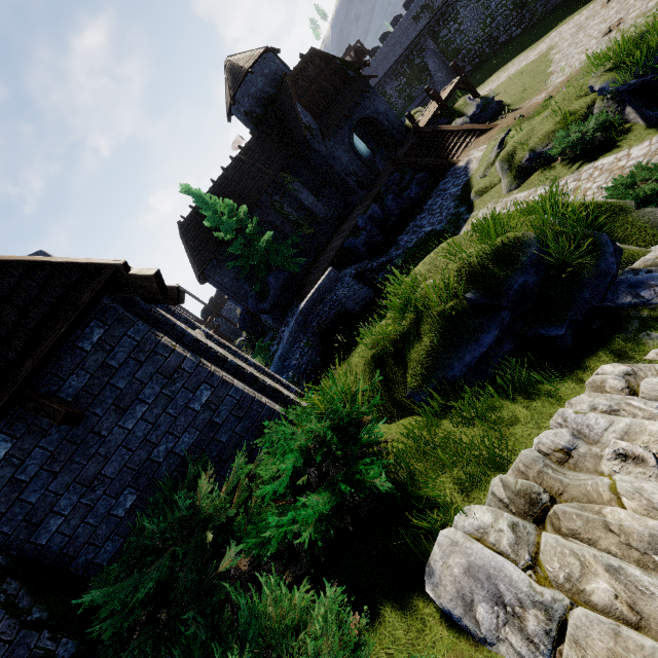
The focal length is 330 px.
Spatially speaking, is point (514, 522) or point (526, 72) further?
point (526, 72)

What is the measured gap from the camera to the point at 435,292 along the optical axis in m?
5.25

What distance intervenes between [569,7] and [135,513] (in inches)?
1724

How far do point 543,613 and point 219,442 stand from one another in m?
3.90

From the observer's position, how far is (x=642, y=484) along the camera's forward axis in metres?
2.32

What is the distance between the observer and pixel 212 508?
10.5ft

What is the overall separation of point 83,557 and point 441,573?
436 cm

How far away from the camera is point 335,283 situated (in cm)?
1798

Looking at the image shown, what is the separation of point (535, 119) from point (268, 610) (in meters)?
19.6

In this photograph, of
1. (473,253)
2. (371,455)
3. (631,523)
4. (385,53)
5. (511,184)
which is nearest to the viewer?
(631,523)

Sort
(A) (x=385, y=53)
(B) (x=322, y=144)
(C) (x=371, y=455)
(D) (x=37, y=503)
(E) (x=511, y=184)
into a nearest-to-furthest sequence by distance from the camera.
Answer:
(C) (x=371, y=455)
(D) (x=37, y=503)
(E) (x=511, y=184)
(B) (x=322, y=144)
(A) (x=385, y=53)

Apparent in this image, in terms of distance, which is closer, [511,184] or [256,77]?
[511,184]

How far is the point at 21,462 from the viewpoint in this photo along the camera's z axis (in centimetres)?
379

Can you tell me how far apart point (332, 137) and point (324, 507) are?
25.9m

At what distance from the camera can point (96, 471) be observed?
4078 mm

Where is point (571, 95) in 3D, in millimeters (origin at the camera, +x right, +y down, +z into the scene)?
(9607, -9281, 13055)

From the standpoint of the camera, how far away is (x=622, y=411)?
315 cm

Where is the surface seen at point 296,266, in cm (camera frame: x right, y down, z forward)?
(-216, -414, 2191)

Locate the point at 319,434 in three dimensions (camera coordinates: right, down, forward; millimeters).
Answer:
(-101, 1092, 3410)

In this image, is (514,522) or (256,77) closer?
(514,522)

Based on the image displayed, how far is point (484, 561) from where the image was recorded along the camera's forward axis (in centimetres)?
222

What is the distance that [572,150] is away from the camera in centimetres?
1101

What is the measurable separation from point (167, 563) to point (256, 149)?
28.0m
